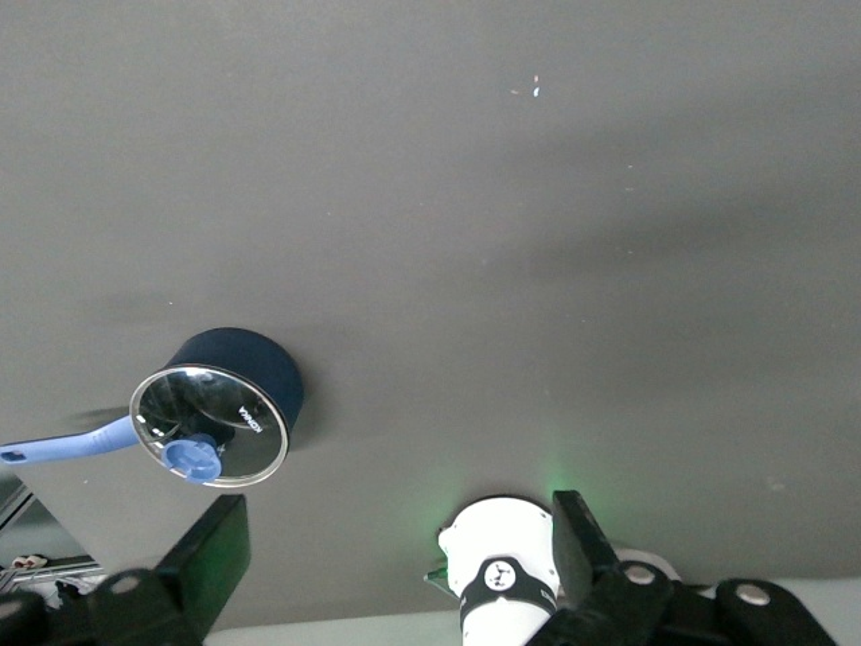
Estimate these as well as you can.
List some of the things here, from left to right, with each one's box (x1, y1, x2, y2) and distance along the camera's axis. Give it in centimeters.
1. blue saucepan: [0, 328, 304, 487]; 56.1 cm
2. glass pot lid: [130, 365, 289, 487]; 57.1 cm

